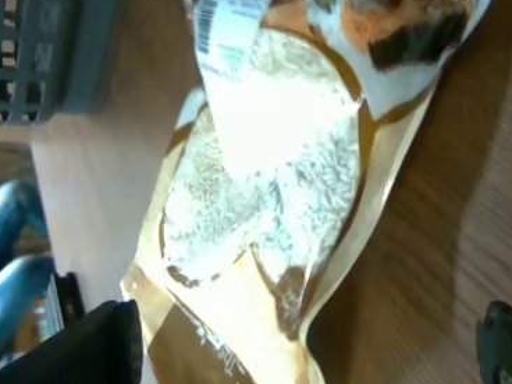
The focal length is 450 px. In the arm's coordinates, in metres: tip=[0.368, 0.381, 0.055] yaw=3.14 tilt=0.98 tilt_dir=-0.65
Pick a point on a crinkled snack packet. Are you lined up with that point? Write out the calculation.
Crinkled snack packet: at (331, 28)
Going straight down, the gripper lands at: (459, 291)
Offset right in the image ≈ -0.032 m
Offset up in the image ≈ 0.086 m
Image right, in the arm's axes = (cos(yaw), sin(yaw)) = (cos(3.14), sin(3.14)) = (-1.000, 0.002)
Image up, in the arm's axes = (-sin(yaw), cos(yaw)) = (-0.002, -1.000)
Move = offset right × image right + offset up × image up = -0.032 × (-1.000, 0.002) + 0.086 × (-0.002, -1.000) = (0.032, -0.086) m
New position = tip + move = (0.368, 0.381) + (0.032, -0.086) = (0.400, 0.295) m
Length of the move = √(0.032² + (-0.086)²) = 0.092 m
Lined up (within 0.02 m)? 0.092 ≥ 0.02, so no
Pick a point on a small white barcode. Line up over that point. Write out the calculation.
Small white barcode: at (208, 3)
Going straight down, the gripper lands at: (459, 291)
Offset right in the image ≈ -0.100 m
Offset up in the image ≈ 0.115 m
Image right, in the arm's axes = (cos(yaw), sin(yaw)) = (cos(3.14), sin(3.14)) = (-1.000, 0.002)
Image up, in the arm's axes = (-sin(yaw), cos(yaw)) = (-0.002, -1.000)
Move = offset right × image right + offset up × image up = -0.100 × (-1.000, 0.002) + 0.115 × (-0.002, -1.000) = (0.100, -0.115) m
New position = tip + move = (0.368, 0.381) + (0.100, -0.115) = (0.468, 0.266) m
Length of the move = √(0.100² + (-0.115)²) = 0.152 m
Lined up before the move (within 0.02 m)? 0.152 ≥ 0.02, so no
